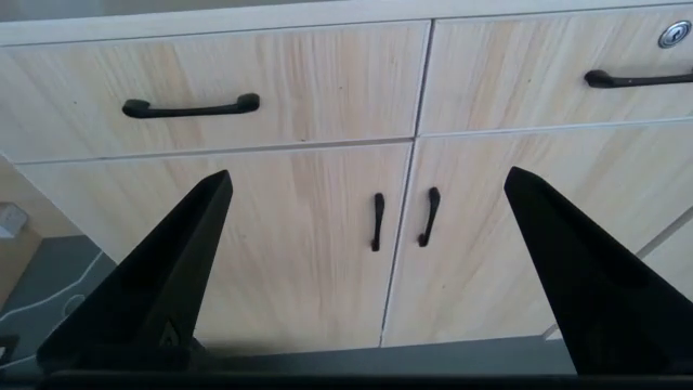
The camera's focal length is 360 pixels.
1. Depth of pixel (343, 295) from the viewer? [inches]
I'd say 29.9 inches.
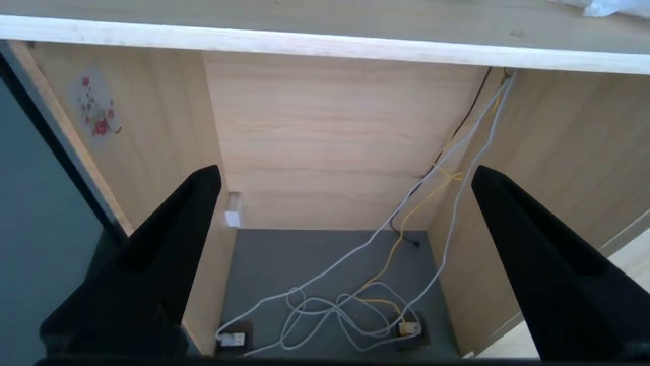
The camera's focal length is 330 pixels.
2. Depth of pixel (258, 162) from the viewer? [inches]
I'd say 41.0 inches.
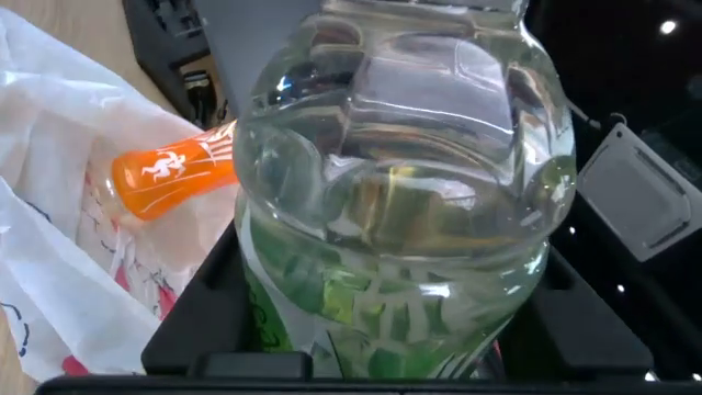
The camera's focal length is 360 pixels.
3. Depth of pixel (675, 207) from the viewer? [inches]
I'd say 96.8 inches.
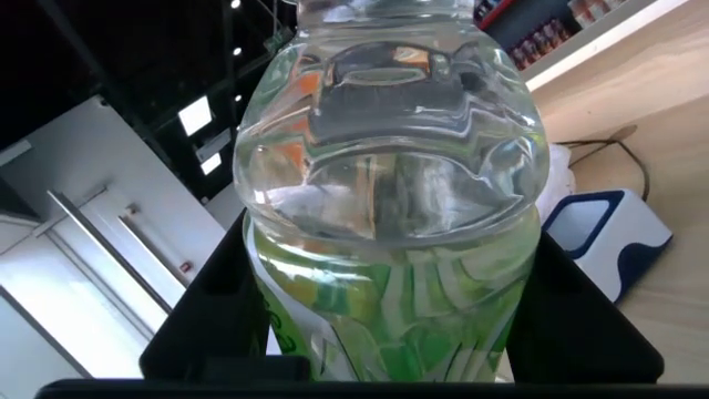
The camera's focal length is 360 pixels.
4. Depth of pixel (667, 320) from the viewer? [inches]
I'd say 11.6 inches.
